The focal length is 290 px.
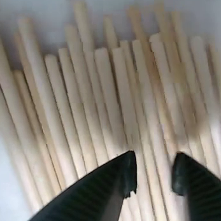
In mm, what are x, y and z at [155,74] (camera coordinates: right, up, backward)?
(21, 17, -136)

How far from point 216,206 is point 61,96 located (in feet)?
0.278

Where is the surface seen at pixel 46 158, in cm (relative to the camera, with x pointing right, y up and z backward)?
(-3.1, -2.4, -14.8)

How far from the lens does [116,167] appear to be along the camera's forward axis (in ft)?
0.399

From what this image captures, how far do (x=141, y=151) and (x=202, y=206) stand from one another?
5.9 cm

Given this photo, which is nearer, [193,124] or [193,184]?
[193,184]

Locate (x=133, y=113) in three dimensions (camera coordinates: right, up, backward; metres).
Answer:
(0.011, -0.002, -0.141)

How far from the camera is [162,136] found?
0.474 ft

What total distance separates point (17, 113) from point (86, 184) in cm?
5.4

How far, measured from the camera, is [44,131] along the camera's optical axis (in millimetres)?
145

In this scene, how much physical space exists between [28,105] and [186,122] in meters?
0.077

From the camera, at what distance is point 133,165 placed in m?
0.128

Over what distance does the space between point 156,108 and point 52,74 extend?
0.170 ft

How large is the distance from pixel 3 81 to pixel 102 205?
7.5 cm

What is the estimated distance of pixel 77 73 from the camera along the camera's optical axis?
13.7 centimetres

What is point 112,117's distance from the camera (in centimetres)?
14.1

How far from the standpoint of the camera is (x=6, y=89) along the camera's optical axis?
13.9 cm

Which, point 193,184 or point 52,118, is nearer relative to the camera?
point 193,184

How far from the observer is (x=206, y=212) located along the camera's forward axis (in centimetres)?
8.7

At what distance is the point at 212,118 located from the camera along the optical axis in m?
0.141
